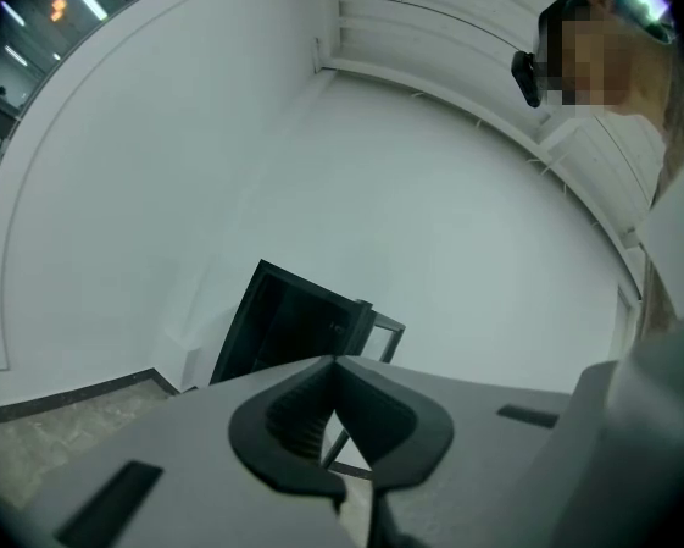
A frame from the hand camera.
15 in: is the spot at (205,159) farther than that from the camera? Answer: Yes.
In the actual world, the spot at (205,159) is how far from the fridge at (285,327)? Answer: 38.4 in.
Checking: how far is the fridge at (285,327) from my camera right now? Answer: 31.7 in.
